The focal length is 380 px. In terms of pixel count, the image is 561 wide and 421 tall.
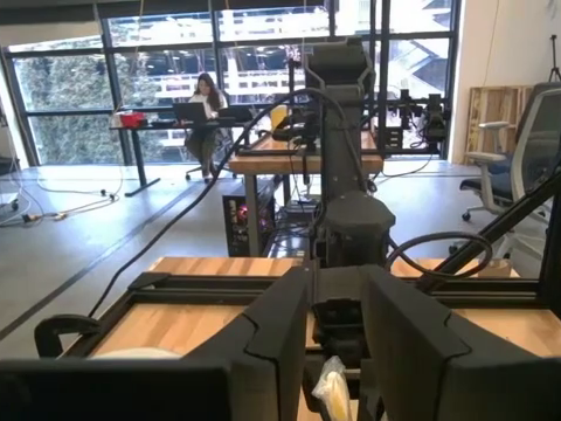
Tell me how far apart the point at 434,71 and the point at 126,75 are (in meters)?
3.616

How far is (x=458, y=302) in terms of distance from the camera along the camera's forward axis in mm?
613

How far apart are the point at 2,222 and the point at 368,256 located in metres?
4.309

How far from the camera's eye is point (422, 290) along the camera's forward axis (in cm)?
62.7

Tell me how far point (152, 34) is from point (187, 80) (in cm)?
62.9

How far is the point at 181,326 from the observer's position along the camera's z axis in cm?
62.2

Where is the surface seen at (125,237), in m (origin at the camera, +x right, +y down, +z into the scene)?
(-1.291, 0.231, 3.243)

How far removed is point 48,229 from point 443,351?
4067 millimetres

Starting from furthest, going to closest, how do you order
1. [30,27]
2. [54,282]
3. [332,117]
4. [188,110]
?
[30,27] > [188,110] > [54,282] > [332,117]

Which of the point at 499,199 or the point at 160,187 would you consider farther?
the point at 160,187

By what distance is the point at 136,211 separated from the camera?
12.686 feet

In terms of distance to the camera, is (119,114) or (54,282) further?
(119,114)

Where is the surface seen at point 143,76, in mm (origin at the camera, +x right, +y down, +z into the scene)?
(-1623, -1589, 4595)

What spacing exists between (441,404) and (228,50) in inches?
187.81

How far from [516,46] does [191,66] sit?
3.587m

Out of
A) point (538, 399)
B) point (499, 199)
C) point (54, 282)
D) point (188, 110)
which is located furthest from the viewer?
point (188, 110)

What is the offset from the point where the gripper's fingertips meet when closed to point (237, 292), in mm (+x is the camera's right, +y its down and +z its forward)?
(-93, 129, 581)

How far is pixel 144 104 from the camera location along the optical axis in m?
4.665

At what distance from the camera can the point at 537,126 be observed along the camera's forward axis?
2029 mm

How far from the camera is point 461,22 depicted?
390.7 centimetres

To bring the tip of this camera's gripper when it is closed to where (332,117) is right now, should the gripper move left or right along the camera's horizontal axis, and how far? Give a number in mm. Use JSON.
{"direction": "right", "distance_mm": 43}

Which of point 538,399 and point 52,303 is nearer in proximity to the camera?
point 538,399

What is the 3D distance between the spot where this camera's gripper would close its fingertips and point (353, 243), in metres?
0.236

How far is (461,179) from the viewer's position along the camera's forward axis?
3.931 m

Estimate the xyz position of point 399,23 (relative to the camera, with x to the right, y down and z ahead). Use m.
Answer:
(1.345, -2.107, 4.200)

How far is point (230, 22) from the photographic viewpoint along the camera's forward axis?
14.181 ft

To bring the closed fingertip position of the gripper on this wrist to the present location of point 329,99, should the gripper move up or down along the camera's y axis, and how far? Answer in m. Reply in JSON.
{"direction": "up", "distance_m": 0.145}
